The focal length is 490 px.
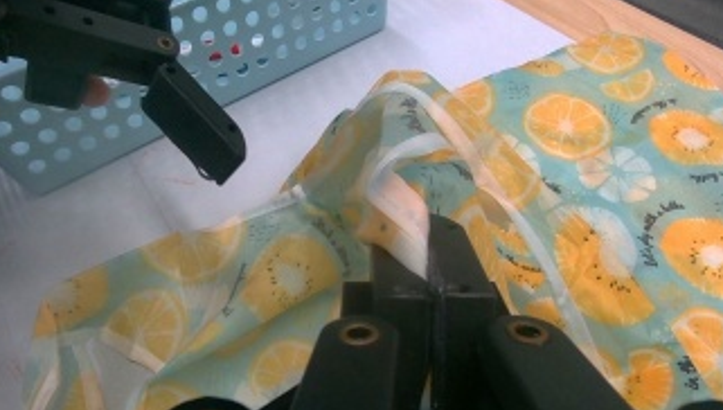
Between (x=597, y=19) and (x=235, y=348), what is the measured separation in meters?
0.375

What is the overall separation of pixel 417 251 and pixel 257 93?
0.909 feet

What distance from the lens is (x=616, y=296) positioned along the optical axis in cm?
23.1

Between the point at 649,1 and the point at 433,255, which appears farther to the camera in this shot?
the point at 649,1

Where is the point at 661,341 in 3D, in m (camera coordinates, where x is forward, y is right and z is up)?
(0.215, 0.135, -0.062)

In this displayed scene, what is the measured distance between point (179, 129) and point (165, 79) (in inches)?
0.71

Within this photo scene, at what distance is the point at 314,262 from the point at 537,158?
146mm

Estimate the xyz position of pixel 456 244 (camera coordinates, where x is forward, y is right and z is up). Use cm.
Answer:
(9.5, 1.9, -0.8)

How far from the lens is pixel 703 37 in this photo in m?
1.363

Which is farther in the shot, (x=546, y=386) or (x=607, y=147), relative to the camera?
(x=607, y=147)

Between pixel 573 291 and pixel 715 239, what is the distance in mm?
80

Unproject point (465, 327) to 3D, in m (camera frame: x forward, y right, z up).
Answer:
(0.077, 0.017, -0.020)

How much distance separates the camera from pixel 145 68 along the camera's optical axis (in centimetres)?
17.0

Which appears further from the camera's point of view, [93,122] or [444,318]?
[93,122]

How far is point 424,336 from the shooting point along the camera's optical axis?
0.080m

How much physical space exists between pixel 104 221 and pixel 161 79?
155mm

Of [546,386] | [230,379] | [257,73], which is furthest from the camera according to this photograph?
[257,73]

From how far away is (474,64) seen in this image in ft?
1.139

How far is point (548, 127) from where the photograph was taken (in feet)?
0.982

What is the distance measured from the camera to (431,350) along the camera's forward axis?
0.264 feet

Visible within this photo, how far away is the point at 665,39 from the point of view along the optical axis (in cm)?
37.7

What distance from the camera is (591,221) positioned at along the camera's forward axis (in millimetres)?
257

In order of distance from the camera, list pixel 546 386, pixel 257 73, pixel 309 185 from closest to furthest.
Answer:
1. pixel 546 386
2. pixel 309 185
3. pixel 257 73
